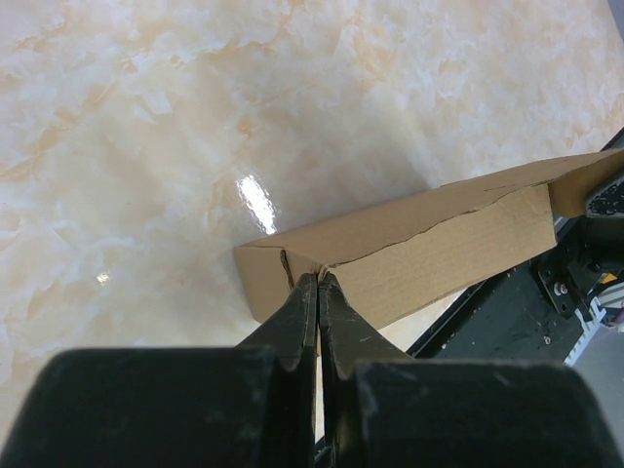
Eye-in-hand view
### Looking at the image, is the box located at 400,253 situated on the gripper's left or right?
right

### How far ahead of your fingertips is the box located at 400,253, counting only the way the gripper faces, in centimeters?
3.1 cm

